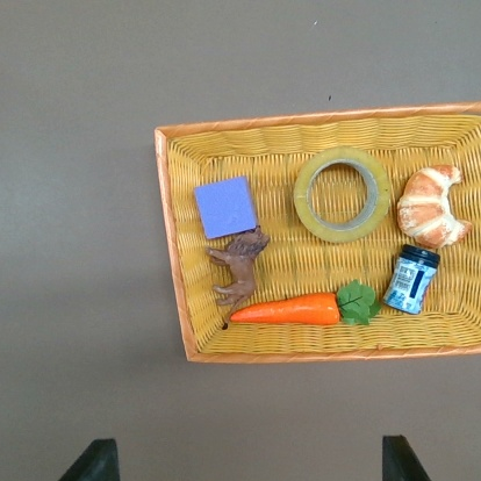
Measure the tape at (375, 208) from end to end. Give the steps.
True span ≈ 11.0 cm
Endpoints: (307, 228), (376, 159)
Span in the image = √((376 − 307)² + (228 − 159)²) = 98 px
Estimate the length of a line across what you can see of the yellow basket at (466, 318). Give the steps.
True span ≈ 28.4 cm
Endpoints: (330, 113), (346, 359)
Span in the image = √((346 − 330)² + (359 − 113)²) = 247 px
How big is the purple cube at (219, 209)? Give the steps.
True span ≈ 6.3 cm
Endpoints: (199, 214), (252, 201)
Span in the image = √((252 − 199)² + (214 − 201)²) = 55 px
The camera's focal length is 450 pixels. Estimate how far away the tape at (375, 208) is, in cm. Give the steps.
Depth = focal length × true span ÷ span in the image = 450 × 11.0 ÷ 98 = 50.5 cm
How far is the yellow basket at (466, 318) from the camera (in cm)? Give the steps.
Depth = focal length × true span ÷ span in the image = 450 × 28.4 ÷ 247 = 51.7 cm
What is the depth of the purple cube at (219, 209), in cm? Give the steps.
Depth = focal length × true span ÷ span in the image = 450 × 6.3 ÷ 55 = 51.5 cm
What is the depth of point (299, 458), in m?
0.63
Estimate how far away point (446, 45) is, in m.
0.54
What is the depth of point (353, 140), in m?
0.53
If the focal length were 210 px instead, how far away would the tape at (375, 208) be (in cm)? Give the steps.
Depth = focal length × true span ÷ span in the image = 210 × 11.0 ÷ 98 = 23.6 cm
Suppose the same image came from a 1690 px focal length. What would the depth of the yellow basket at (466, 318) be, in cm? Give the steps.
Depth = focal length × true span ÷ span in the image = 1690 × 28.4 ÷ 247 = 194.3 cm
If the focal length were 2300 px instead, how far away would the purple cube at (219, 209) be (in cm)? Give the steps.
Depth = focal length × true span ÷ span in the image = 2300 × 6.3 ÷ 55 = 263.5 cm
